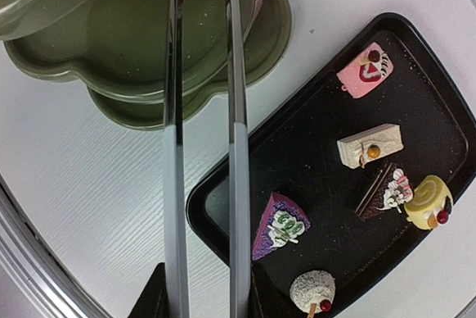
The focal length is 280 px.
Moving straight along its axis, the tool tip reaches the level of the yellow roll after 11.9 centimetres.
Your fingertips get to the white ball if you move the hand 11.7 centimetres right, 19.3 centimetres down and 9.9 centimetres forward.
To reach the black tray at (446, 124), the hand has to go right.
The approach depth from the fingertips to the purple wedge is about 13.6 centimetres.
